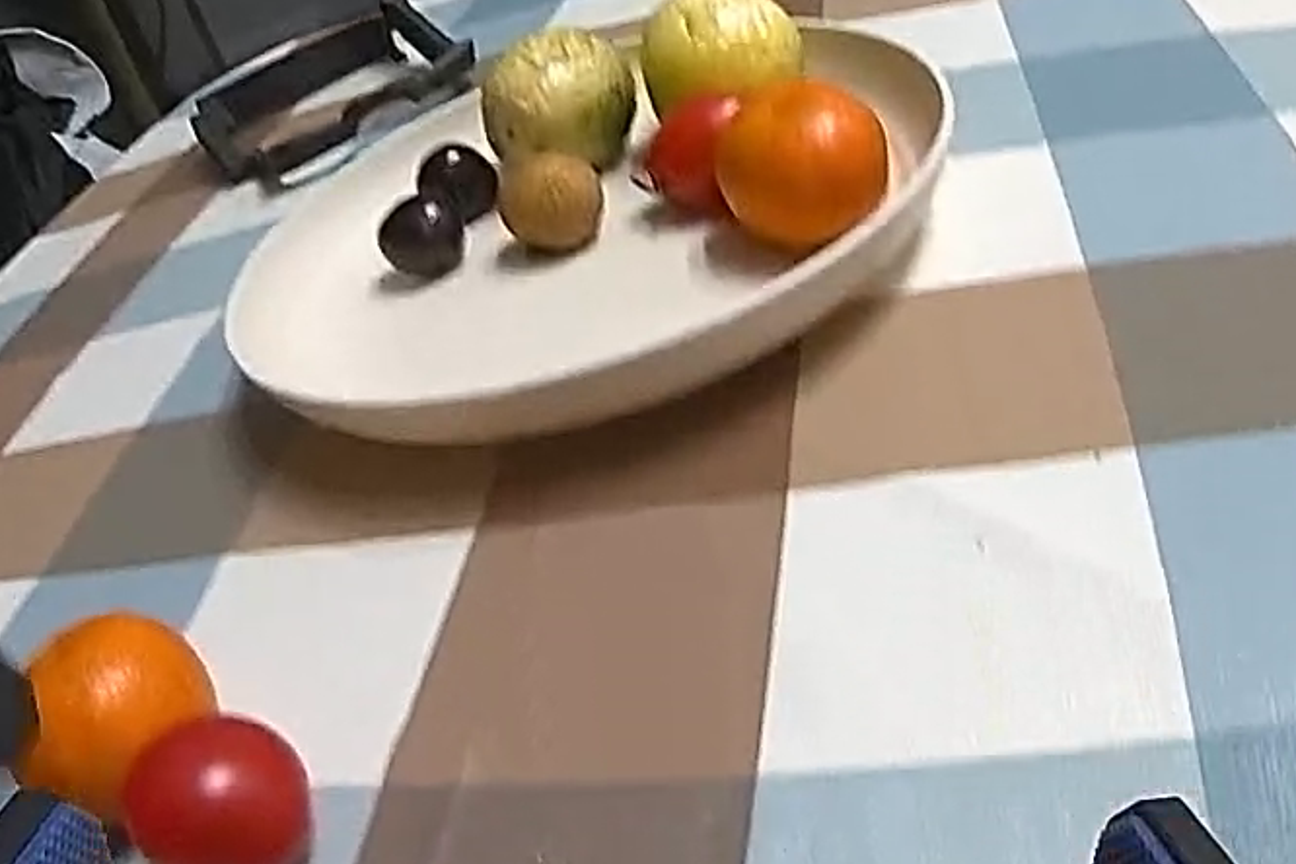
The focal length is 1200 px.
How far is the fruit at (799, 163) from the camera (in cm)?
29.7
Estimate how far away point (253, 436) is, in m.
0.323
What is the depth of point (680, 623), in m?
0.216
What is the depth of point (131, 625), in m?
0.218
